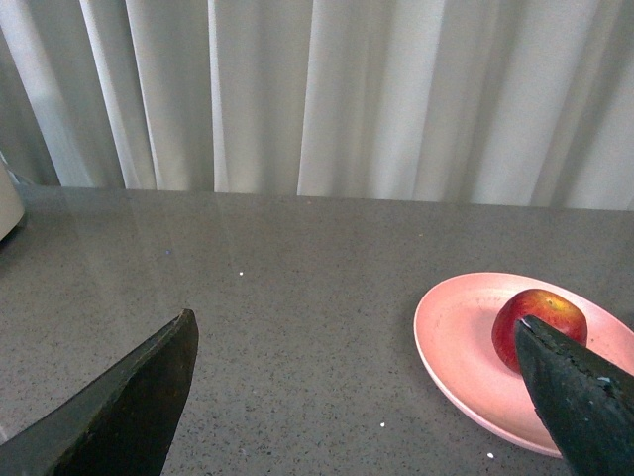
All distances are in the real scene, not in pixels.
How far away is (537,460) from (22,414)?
44.2 centimetres

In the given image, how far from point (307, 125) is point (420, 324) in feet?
1.264

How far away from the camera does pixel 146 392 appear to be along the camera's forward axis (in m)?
0.076

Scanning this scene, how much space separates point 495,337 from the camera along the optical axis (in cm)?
38.4

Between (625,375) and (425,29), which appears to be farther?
(425,29)

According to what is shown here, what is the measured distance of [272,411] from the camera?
0.352 metres

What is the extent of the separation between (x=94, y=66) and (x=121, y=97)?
74mm

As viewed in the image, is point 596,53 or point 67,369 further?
point 596,53

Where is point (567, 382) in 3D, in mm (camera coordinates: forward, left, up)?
(81, -52, -29)

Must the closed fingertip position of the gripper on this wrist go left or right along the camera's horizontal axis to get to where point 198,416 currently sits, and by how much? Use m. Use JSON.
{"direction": "left", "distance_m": 0.112}

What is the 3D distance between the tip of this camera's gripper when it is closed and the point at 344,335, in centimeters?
33.8

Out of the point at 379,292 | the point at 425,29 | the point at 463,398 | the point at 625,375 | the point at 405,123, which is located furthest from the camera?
the point at 405,123

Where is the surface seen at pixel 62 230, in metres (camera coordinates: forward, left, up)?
(0.631, 0.408, 0.022)

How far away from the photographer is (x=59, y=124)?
681 millimetres

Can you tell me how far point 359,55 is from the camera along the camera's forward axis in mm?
607

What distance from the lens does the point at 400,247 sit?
587 millimetres

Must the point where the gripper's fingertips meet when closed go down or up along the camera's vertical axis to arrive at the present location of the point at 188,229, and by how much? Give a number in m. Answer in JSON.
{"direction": "up", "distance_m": 0.045}

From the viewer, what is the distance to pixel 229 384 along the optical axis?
37.6 centimetres

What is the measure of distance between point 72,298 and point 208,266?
0.551 feet

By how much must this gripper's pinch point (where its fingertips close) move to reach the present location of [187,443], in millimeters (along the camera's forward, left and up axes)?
(224, 115, -144)

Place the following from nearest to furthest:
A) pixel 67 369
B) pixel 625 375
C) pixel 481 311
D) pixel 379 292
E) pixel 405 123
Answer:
pixel 625 375 < pixel 67 369 < pixel 481 311 < pixel 379 292 < pixel 405 123

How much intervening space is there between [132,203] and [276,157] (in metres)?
0.278

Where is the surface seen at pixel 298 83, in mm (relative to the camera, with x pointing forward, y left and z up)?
(637, 28, 259)

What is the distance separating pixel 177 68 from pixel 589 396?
688mm

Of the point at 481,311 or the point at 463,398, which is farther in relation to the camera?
the point at 481,311

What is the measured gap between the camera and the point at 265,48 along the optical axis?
61.0 centimetres

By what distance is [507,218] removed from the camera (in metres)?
0.666
